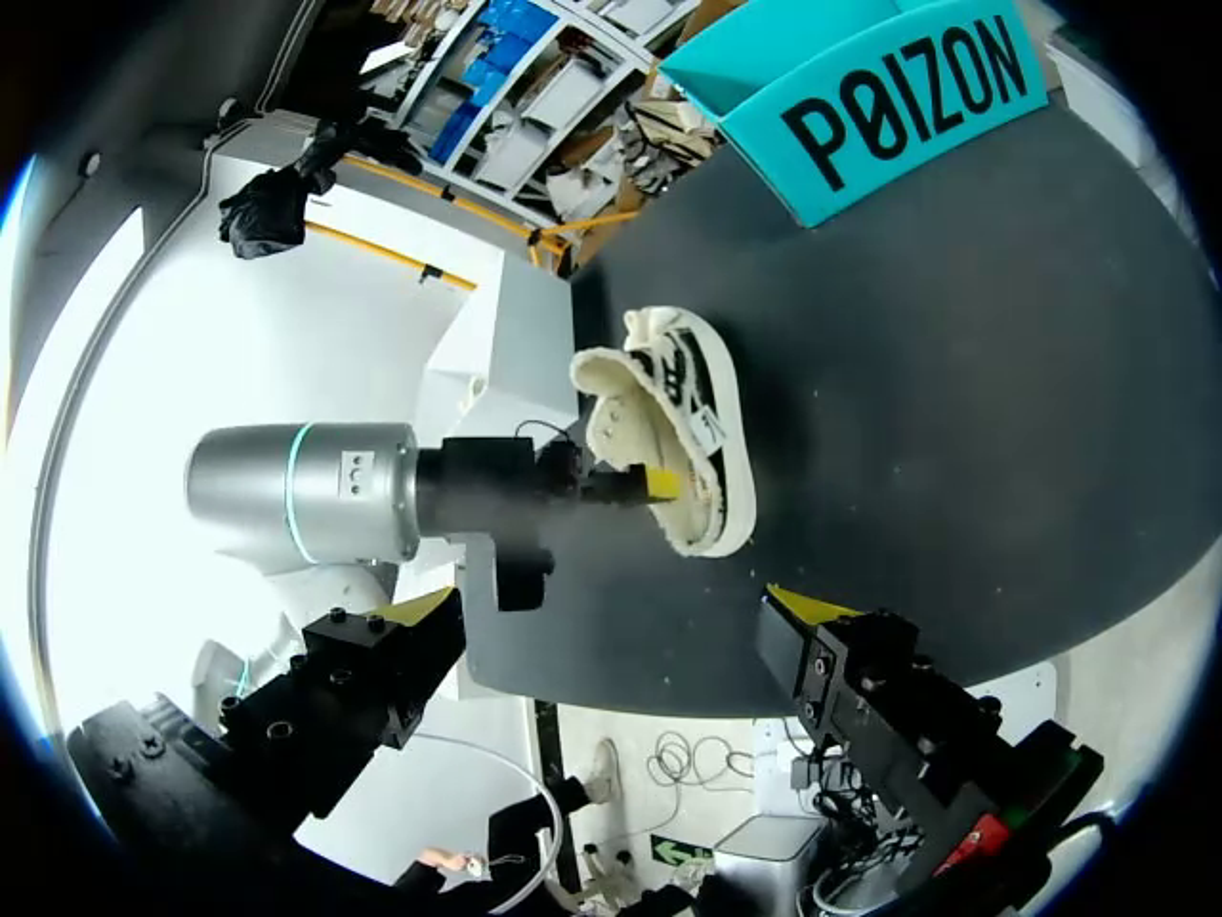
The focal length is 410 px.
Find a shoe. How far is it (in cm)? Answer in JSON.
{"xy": [669, 411], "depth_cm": 29.6}
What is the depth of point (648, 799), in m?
1.091
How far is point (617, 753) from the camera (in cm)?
127.0
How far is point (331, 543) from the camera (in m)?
0.203
